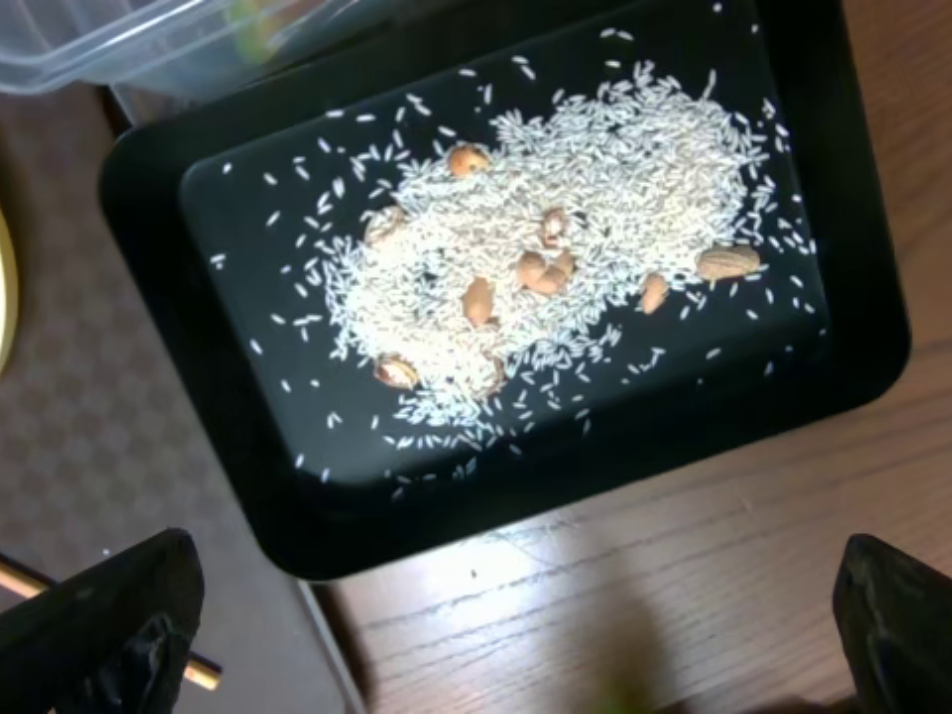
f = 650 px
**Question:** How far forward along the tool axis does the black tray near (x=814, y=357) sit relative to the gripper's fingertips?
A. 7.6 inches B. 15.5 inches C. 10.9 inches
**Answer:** A

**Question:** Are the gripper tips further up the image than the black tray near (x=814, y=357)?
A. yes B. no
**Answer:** B

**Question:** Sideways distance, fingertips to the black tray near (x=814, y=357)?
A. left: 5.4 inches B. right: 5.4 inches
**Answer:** B

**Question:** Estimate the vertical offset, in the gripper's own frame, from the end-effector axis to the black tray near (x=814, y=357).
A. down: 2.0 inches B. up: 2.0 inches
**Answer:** A

